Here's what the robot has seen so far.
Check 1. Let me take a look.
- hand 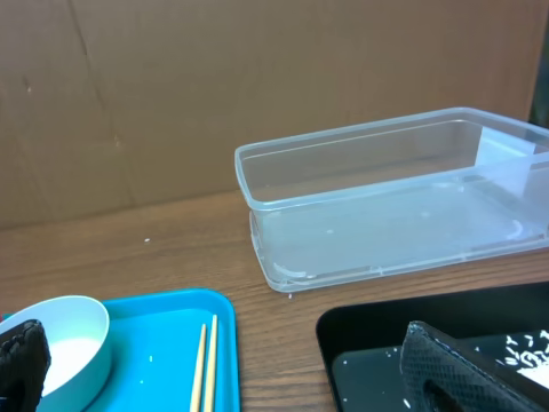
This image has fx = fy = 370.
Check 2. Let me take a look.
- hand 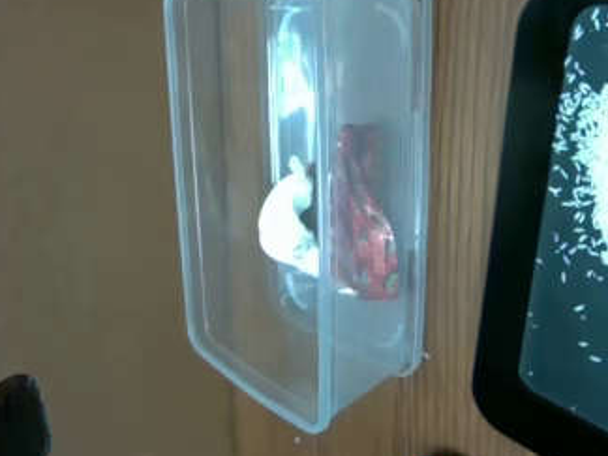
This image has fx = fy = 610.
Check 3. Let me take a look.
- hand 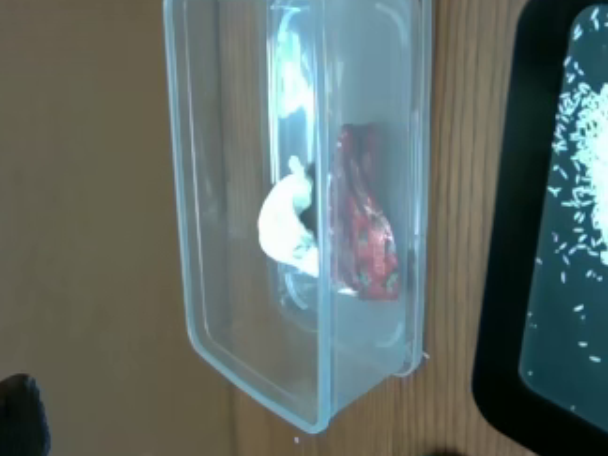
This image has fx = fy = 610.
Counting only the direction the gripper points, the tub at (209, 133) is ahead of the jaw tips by 417 millimetres.
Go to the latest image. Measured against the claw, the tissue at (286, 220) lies left.
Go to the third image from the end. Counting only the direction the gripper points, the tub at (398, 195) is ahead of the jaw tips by 242 millimetres.
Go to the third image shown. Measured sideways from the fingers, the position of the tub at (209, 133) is 108 millimetres left.
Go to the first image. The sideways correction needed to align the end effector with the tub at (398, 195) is 159 millimetres right.
